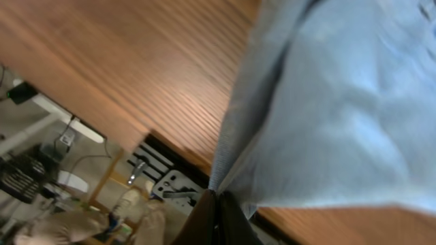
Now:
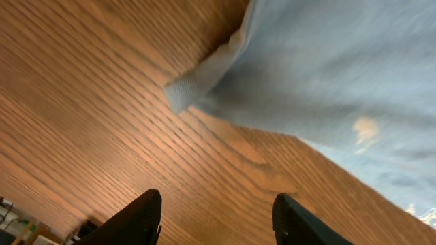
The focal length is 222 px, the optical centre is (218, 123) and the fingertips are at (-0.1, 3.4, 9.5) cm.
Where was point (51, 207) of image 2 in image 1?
[120, 125]
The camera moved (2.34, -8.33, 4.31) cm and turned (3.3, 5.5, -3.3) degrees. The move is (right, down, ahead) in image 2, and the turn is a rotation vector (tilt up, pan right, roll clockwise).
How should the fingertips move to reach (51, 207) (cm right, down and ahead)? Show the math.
Same point in image 1: (120, 125)
Lens distortion: small
Without the rotation = (120, 125) rotated by (-3.3, -5.5, 3.3) degrees = (93, 132)
Shift in y = 132 - 207 = -75 px
Pixels from centre = 132 - 123 = 9 px
Depth = (focal length * move down - pixels from centre * move ahead) / shift = (222 * (-8.33) - 9 * 4.31) / (-75) = (-1849.26 - 38.79) / (-75) = -1888.05 / (-75) = 25.2 cm
Right of the camera ~ -19.3 cm
Down from the camera ~ 9.8 cm
From the fingertips = (right, down, depth) - fingertips = (-19.3, 9.8, 25.2) - (-0.1, 3.4, 9.5) = (-19.2, 6.4, 15.7) cm
Would the fingertips close on that exact spot? no
